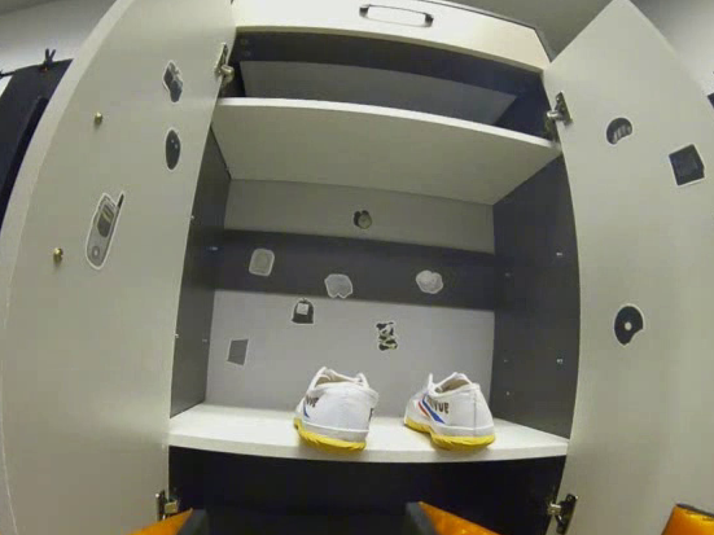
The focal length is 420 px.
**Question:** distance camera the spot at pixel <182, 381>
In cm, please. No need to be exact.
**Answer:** 50 cm.

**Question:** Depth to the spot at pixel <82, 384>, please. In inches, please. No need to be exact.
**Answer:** 8 in.

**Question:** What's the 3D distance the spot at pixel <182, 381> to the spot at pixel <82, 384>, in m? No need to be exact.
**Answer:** 0.31 m.

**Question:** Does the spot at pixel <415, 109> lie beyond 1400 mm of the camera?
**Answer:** No.

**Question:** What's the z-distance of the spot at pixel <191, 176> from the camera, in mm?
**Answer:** 425 mm.

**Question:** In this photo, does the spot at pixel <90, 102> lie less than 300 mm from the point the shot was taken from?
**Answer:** Yes.

